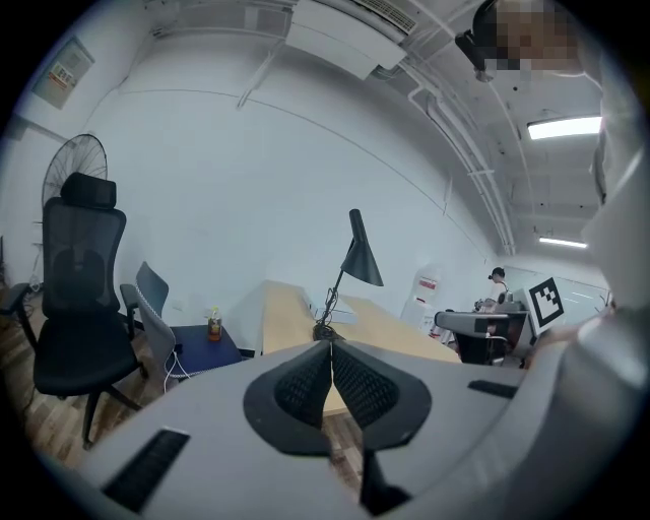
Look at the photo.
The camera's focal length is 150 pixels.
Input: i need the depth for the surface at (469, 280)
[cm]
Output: Somewhere near 246.0 cm.
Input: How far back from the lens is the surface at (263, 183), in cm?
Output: About 101.9 cm from the camera.
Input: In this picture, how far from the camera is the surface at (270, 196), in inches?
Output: The depth is 41.5 in.
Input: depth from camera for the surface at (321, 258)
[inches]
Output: I'd say 50.2 in.
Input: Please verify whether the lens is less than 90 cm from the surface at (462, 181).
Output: No
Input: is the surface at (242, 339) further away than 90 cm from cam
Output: Yes
